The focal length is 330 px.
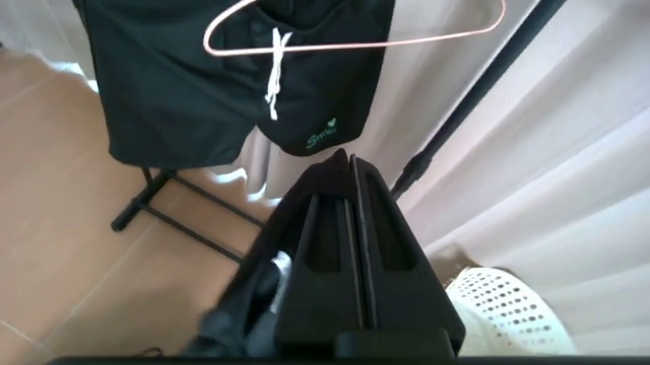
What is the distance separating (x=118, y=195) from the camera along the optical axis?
1.281m

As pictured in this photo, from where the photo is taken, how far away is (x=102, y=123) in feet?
4.671

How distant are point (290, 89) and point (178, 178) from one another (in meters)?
0.950

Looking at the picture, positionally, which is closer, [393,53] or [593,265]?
[393,53]

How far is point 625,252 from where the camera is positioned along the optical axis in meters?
0.788

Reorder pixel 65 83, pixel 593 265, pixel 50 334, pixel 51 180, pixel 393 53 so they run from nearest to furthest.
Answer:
pixel 393 53
pixel 593 265
pixel 50 334
pixel 51 180
pixel 65 83

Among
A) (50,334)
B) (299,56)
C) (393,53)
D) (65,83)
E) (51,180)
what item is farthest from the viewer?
(65,83)

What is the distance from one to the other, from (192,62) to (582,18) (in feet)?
2.045

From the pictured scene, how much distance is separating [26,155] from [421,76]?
1.475m

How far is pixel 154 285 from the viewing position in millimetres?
1150

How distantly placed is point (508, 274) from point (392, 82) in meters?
0.776

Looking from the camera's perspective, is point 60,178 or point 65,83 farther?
point 65,83

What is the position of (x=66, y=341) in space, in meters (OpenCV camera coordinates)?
(-0.798, 0.490, 1.012)

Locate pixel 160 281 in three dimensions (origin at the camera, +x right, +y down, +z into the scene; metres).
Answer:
(-0.576, 0.347, 1.159)

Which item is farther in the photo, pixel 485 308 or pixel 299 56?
pixel 485 308

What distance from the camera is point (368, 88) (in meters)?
0.719

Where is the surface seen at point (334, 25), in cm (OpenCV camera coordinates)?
(1.4, -22.5, 47.3)

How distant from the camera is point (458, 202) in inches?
36.74

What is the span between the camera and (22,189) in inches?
47.29

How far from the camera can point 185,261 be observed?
121.2 centimetres

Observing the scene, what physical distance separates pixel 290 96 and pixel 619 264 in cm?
89.7

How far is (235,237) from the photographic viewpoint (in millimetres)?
1291

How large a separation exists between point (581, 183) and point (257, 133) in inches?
32.94
